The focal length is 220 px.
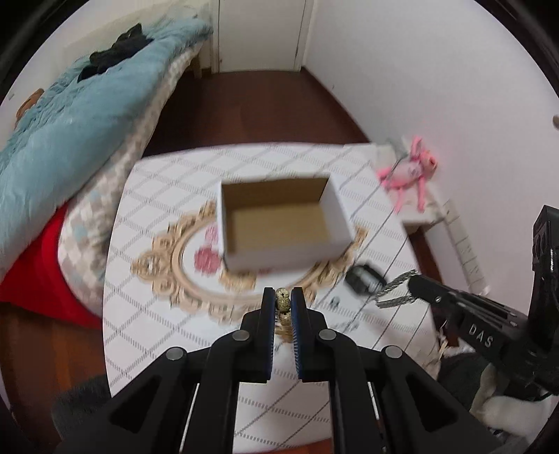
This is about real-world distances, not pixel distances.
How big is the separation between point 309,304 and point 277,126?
3.963 feet

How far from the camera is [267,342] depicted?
0.077 meters

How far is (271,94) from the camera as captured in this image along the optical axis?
143.2 cm

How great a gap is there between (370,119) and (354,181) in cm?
92.9

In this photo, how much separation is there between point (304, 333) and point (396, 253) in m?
0.343

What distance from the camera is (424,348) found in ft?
0.901

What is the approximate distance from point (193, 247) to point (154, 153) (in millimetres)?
1028

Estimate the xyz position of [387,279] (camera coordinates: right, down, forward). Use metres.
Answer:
(0.182, 0.073, 0.329)

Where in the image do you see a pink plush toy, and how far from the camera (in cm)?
(411,173), 73.4 cm

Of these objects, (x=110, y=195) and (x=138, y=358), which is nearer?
(x=138, y=358)

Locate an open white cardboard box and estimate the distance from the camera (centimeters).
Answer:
[283,224], 35.4 centimeters

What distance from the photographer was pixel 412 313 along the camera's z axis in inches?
11.99

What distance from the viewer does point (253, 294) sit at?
296 millimetres

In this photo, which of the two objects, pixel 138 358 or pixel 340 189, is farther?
pixel 340 189

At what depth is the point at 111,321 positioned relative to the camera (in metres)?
0.238

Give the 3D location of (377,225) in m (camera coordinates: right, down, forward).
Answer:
(0.183, -0.023, 0.380)

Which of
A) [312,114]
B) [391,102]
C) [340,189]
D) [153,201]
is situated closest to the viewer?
[153,201]

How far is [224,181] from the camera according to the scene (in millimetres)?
298

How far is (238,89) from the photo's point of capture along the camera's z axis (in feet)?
4.704

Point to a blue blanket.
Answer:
(70,122)

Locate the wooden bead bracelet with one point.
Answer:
(283, 302)
